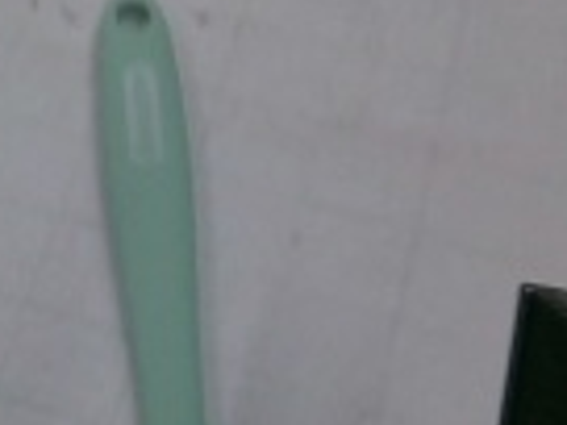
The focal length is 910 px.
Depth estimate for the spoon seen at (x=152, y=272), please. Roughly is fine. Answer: ~18 cm.
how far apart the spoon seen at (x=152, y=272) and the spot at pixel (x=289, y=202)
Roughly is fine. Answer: ~3 cm.
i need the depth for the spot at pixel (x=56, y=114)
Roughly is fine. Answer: ~19 cm.
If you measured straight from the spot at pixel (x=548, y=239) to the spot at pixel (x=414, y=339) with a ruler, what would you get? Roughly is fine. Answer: ~4 cm.
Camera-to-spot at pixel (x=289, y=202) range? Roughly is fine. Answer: ~19 cm.
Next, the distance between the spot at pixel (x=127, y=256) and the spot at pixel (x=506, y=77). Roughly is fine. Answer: ~9 cm.
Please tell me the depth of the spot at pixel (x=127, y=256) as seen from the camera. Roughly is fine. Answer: ~18 cm.
